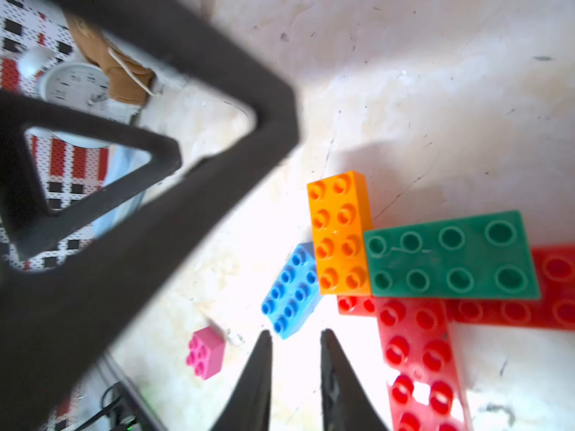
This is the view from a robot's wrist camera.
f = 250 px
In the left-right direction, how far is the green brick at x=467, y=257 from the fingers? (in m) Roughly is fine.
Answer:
Roughly 0.07 meters to the right.
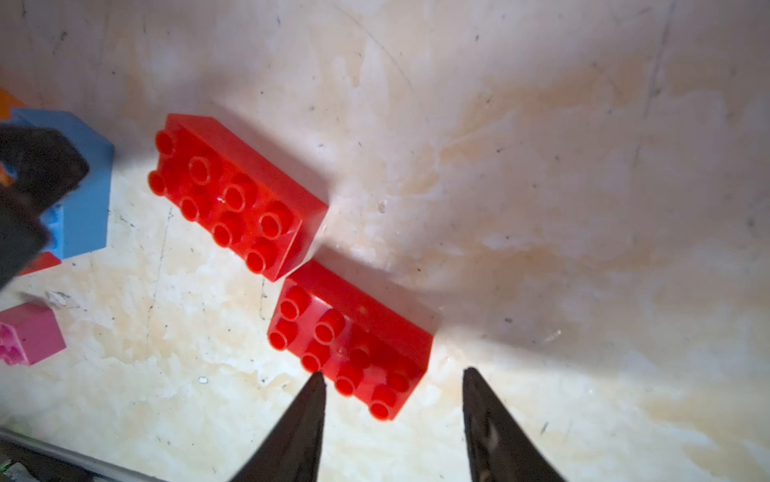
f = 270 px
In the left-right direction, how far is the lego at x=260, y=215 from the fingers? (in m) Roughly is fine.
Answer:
Roughly 0.05 meters to the left.
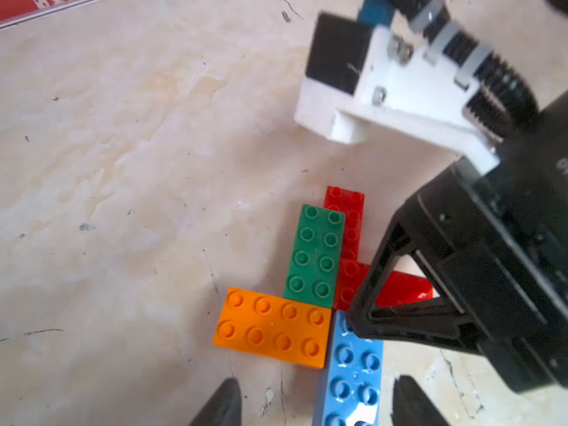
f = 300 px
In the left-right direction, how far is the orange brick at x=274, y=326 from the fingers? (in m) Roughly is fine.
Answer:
Roughly 0.02 meters to the left.
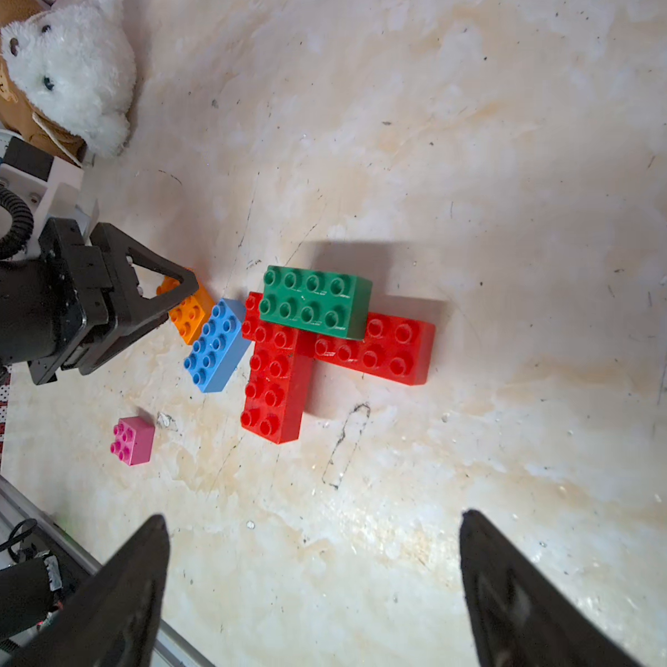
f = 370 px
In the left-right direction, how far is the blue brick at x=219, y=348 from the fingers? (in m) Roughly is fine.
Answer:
Roughly 0.06 meters to the left.
